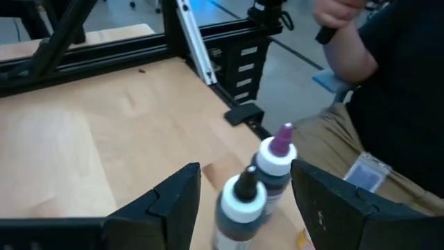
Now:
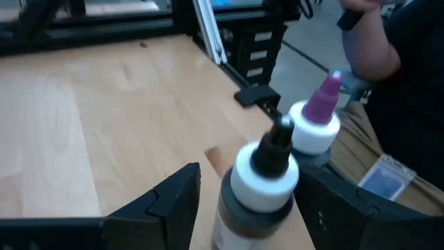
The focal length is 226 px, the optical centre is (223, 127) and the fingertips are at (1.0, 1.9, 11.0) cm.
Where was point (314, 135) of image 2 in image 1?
[277, 165]
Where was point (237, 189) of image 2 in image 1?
[225, 208]
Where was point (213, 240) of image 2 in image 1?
[212, 241]
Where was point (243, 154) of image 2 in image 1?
[228, 184]
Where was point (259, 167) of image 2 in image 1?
[238, 195]
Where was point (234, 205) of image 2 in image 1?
[224, 218]
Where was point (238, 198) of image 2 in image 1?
[226, 214]
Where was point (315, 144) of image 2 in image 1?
[279, 170]
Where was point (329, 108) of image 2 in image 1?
[286, 146]
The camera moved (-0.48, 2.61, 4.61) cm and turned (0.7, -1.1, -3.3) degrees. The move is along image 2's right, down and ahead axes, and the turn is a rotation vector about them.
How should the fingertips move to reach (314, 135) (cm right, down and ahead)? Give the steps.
Match in image 1: (277, 165)
Lens distortion: small
With the camera's turn undone = (277, 165) rotated by (-0.7, 1.1, 3.3) degrees = (279, 171)
Parallax in y = 171 - 135 = 36 px
Pixels from centre = 171 - 127 = 44 px
Depth = (focal length * move down - pixels from centre * move ahead) / parallax = (226 * 2.61 - 44 * 4.61) / 36 = (589.86 - 202.84) / 36 = 387.02 / 36 = 10.8 cm
Right of the camera = (x - centre x) * depth / focal length = (314 - 223) * 10.8 / 226 = 4.3 cm
Down from the camera = (y - centre y) * depth / focal length = (135 - 127) * 10.8 / 226 = 0.4 cm
Offset = (right, down, depth) - fingertips = (4.3, 0.4, 10.8) - (1.0, 1.9, 11.0) = (3.3, -1.5, -0.2) cm
Between the fingers? maybe
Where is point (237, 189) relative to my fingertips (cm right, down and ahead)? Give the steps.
Match in image 1: (225, 208)
Lens distortion: small
With the camera's turn undone = (225, 208) rotated by (-0.7, 1.1, 3.3) degrees = (225, 211)
Parallax in y = 211 - 189 = 22 px
Pixels from centre = 211 - 127 = 84 px
Depth = (focal length * move down - pixels from centre * move ahead) / parallax = (226 * 2.61 - 84 * 4.61) / 22 = (589.86 - 387.24) / 22 = 202.62 / 22 = 9.2 cm
Right of the camera = (x - centre x) * depth / focal length = (237 - 223) * 9.2 / 226 = 0.6 cm
Down from the camera = (y - centre y) * depth / focal length = (189 - 127) * 9.2 / 226 = 2.5 cm
Offset = (right, down, depth) - fingertips = (0.6, 2.5, 9.2) - (1.0, 1.9, 11.0) = (-0.4, 0.6, -1.8) cm
Between the fingers? yes
